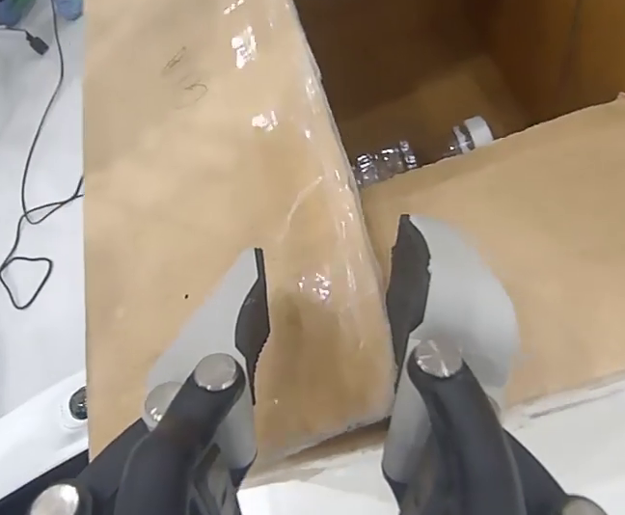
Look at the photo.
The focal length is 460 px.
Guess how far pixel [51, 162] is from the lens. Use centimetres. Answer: 144.5 cm
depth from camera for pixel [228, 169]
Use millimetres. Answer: 177 mm
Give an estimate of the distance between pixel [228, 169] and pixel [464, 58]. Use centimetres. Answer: 25.1 cm
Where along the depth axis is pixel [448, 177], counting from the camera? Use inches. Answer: 7.1 in
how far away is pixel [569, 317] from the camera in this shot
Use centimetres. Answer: 13.5 cm
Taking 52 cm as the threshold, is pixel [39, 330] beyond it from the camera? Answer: Yes
